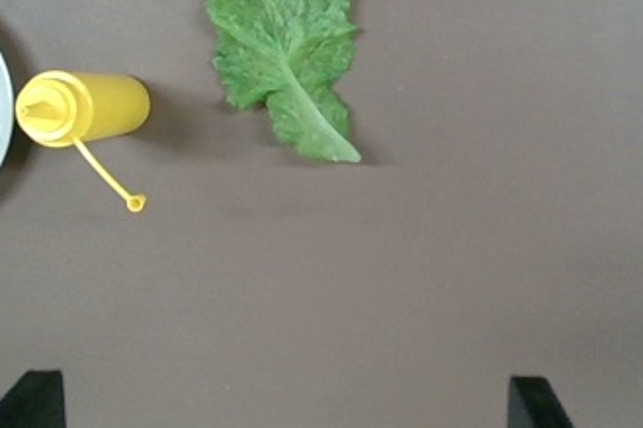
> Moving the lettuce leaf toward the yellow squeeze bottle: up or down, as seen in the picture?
down
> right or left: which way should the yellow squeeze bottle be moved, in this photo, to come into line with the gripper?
right
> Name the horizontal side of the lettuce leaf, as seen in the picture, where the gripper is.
right
